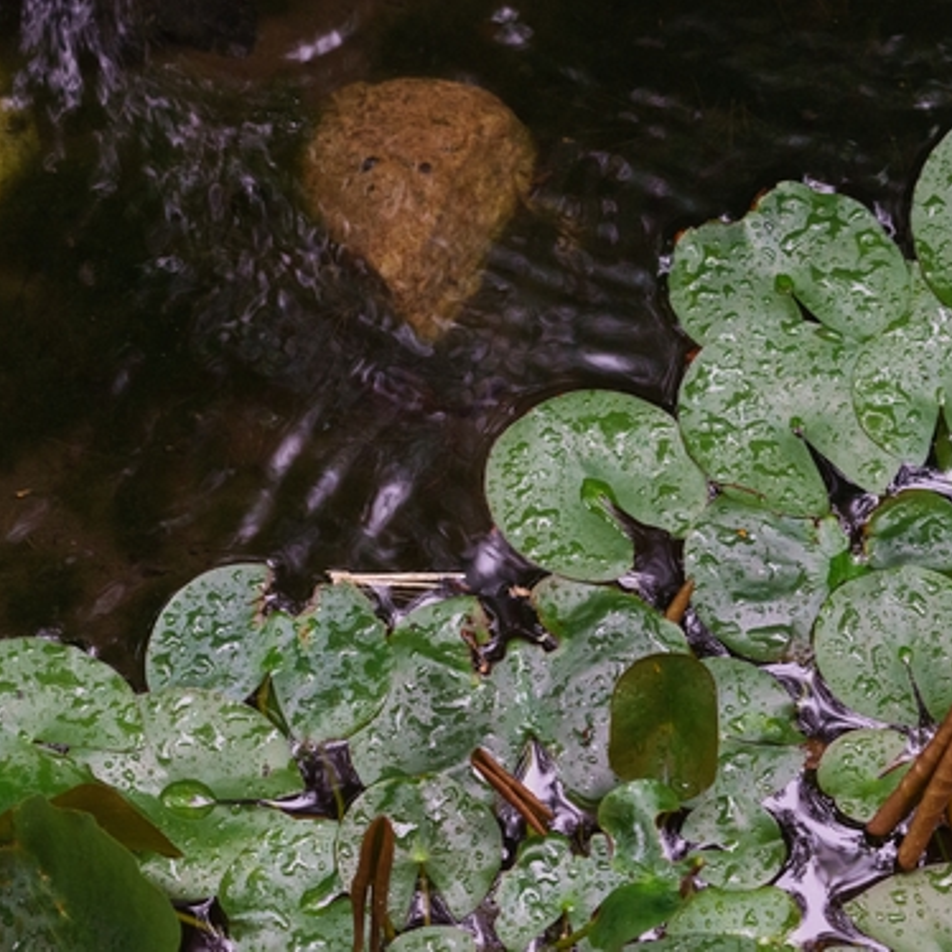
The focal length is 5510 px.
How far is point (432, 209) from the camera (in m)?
2.21
